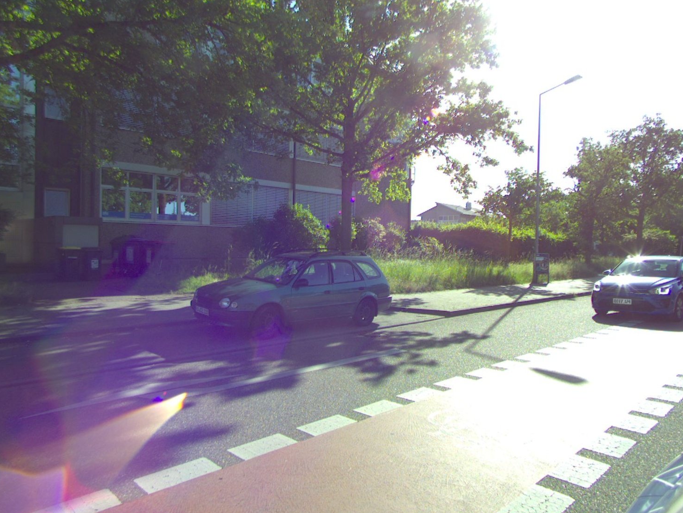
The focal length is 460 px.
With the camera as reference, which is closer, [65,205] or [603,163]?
[65,205]

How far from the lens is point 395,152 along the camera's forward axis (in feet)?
57.7

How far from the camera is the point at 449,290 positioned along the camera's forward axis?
15.6m

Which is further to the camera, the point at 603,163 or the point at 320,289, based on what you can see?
the point at 603,163

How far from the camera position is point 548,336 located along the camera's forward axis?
8.65 metres

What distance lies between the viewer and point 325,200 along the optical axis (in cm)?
2707

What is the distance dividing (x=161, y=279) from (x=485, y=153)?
11615 millimetres

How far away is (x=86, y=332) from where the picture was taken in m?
7.25

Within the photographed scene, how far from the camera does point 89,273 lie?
14079mm

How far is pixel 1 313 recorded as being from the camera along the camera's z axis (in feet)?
25.8

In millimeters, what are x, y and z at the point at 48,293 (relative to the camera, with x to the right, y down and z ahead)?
(-7022, 855, 10478)

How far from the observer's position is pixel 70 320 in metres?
7.74

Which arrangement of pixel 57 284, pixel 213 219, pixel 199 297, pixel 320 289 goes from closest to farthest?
pixel 199 297 < pixel 320 289 < pixel 57 284 < pixel 213 219

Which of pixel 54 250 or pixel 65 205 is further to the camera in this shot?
pixel 65 205

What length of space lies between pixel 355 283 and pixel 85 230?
10.3 metres

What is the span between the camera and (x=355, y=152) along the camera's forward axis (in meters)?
15.7

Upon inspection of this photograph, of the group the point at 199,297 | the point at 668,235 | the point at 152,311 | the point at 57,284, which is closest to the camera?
the point at 199,297

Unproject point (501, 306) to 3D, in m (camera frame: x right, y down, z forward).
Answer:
(4.31, 1.30, 13.05)

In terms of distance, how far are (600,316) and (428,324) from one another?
14.9 ft

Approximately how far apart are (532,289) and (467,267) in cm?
238

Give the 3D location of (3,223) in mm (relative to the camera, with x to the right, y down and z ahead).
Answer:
(-10773, -1014, 13746)

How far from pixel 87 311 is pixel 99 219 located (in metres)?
7.28

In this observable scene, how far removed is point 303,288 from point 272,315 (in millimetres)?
778
